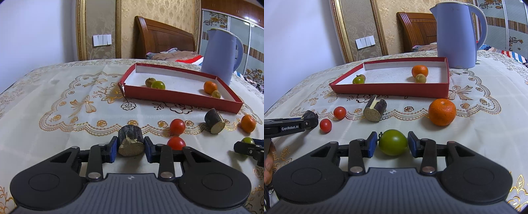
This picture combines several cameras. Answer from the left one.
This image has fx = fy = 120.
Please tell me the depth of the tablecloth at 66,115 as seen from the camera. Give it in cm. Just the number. 22.4
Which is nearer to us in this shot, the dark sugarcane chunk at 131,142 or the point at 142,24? dark sugarcane chunk at 131,142
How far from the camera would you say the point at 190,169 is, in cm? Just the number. 6.1
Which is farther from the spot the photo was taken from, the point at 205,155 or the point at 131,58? point at 131,58
